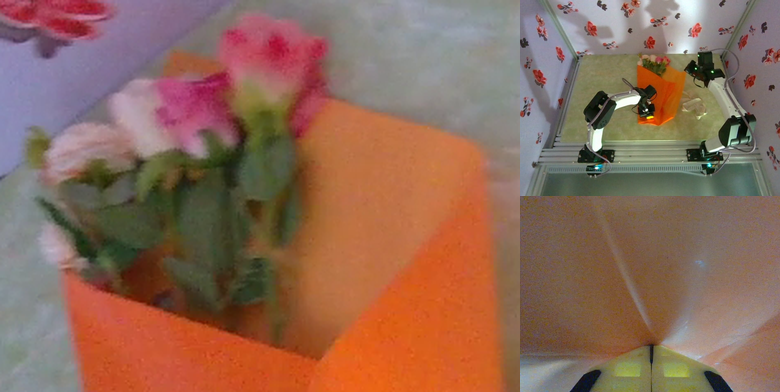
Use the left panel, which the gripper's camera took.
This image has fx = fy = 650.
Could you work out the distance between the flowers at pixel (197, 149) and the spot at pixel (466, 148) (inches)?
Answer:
around 6.5 inches
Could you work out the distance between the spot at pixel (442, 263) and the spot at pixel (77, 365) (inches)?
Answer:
around 12.2 inches
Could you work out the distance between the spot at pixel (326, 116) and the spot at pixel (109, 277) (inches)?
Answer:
around 7.0 inches
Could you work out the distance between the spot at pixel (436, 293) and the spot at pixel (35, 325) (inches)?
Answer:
around 14.4 inches
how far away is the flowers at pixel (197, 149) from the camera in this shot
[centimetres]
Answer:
around 41.4 centimetres
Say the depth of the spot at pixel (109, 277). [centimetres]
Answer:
around 43.6 centimetres
